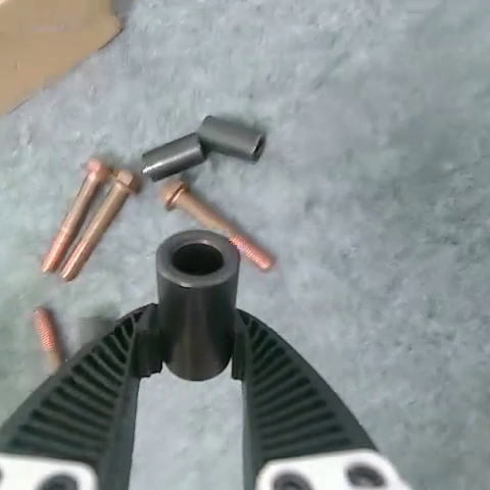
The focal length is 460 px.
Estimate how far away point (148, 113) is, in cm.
28.2
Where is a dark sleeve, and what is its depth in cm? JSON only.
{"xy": [196, 302], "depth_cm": 10.6}
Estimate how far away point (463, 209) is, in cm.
23.1
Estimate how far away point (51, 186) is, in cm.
29.3
